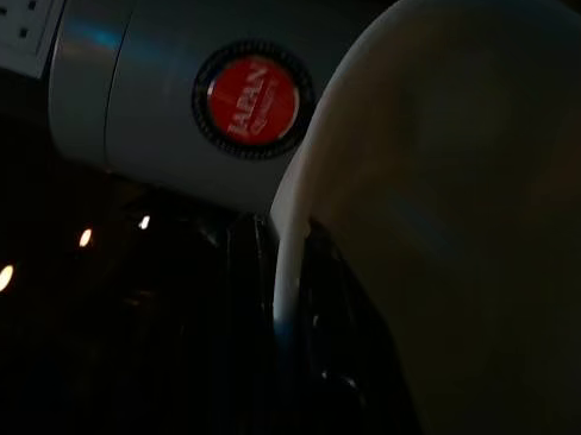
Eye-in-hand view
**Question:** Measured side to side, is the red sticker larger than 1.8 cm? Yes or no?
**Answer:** Yes.

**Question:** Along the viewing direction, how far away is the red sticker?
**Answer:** 19.1 cm.

